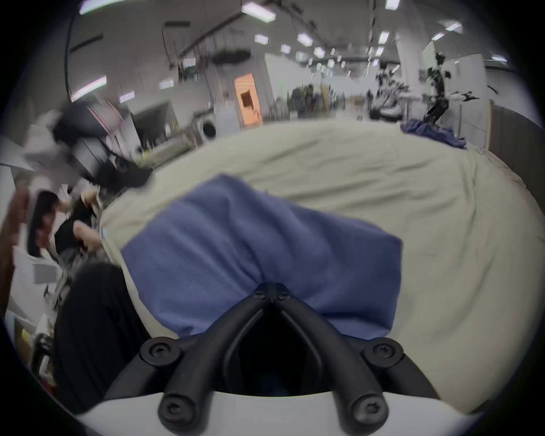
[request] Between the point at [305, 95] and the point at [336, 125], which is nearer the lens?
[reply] The point at [336, 125] is closer to the camera.
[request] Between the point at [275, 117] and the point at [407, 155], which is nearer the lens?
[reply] The point at [407, 155] is closer to the camera.
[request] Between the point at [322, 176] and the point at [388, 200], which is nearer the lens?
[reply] The point at [388, 200] is closer to the camera.
